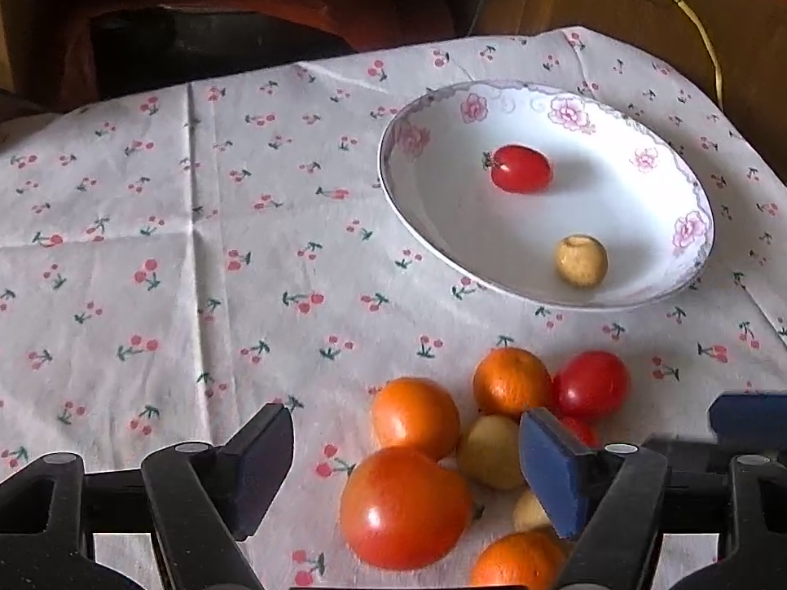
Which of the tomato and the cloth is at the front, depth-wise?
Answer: cloth
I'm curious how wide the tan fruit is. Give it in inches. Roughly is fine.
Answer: 1
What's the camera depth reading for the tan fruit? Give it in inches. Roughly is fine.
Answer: 11
